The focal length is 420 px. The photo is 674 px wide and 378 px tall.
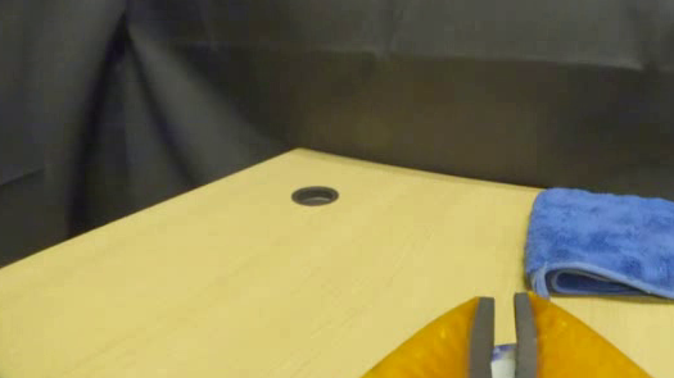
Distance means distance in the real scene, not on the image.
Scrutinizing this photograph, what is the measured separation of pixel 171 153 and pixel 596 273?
2.340 ft

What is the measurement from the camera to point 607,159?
0.420 m

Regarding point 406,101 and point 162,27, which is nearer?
point 406,101

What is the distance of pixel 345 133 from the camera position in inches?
24.56

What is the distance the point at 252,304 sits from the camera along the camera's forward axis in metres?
0.319

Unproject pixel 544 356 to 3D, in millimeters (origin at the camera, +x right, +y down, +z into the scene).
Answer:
(52, 57, 96)

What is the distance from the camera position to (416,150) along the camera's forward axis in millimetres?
570

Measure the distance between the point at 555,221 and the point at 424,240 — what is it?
133mm

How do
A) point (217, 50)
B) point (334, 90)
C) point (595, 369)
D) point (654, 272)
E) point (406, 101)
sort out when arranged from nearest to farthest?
point (595, 369)
point (654, 272)
point (406, 101)
point (334, 90)
point (217, 50)

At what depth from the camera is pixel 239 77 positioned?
657mm

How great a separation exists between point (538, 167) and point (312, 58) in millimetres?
368

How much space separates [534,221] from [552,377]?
12.84 inches

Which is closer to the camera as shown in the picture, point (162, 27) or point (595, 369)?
point (595, 369)

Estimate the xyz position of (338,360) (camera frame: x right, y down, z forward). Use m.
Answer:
(-0.010, 0.131, 0.257)

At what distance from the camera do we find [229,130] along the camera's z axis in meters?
0.716

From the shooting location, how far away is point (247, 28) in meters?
0.598

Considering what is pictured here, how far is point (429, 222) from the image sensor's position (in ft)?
1.437

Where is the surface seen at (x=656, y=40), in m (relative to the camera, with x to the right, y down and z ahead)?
(0.354, -0.188, 0.325)

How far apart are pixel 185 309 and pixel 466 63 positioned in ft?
1.452

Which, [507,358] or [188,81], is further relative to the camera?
[188,81]

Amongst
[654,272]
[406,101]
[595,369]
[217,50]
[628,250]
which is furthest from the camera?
[217,50]

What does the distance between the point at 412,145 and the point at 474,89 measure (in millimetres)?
134

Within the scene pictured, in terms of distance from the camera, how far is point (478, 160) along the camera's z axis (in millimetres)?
524
